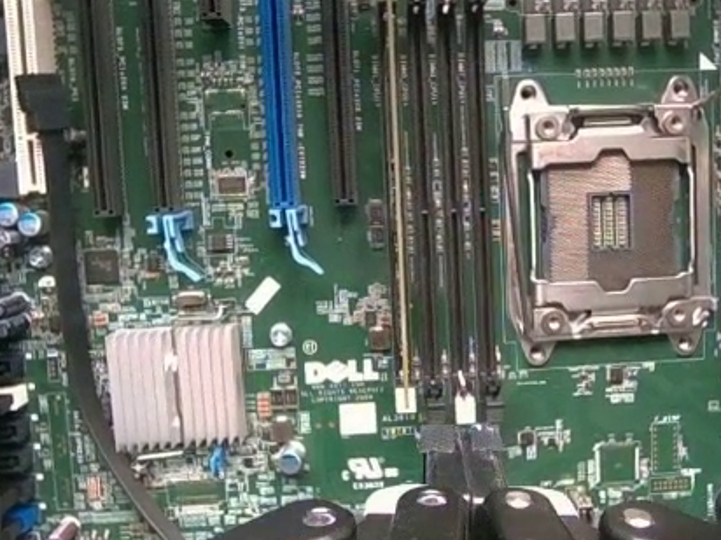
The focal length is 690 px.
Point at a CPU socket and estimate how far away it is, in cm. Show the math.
Location: (608, 182)
Edges: (603, 107), (614, 336)
Span in the image = sqrt((614 - 603)^2 + (336 - 107)^2) = 229 px
Physical span ≈ 8.3 cm
Distance from the camera = focal length * physical span / span in the image = 690 * 8.3 / 229 = 25.0 cm
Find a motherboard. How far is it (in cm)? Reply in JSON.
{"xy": [417, 177], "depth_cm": 24.3}
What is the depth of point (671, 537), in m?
0.098
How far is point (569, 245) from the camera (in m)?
0.249
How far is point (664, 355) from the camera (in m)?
0.258
